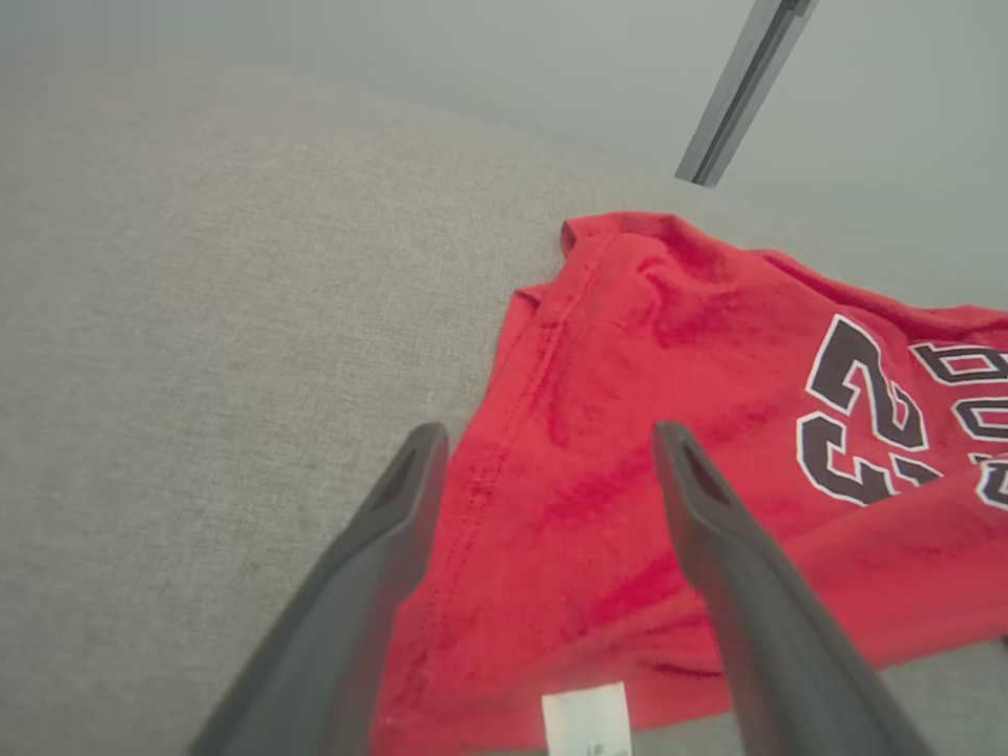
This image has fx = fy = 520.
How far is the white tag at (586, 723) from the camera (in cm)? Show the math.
Real span ≈ 2.5 cm
Edges: (545, 728), (628, 718)
Span in pixels = sqrt((628 - 545)^2 + (728 - 718)^2) = 84 px
Distance from the camera = focal length * real span / span in pixels = 520 * 2.5 / 84 = 15.5 cm
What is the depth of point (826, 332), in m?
0.251
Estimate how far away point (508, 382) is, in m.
0.207
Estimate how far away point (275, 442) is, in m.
0.173
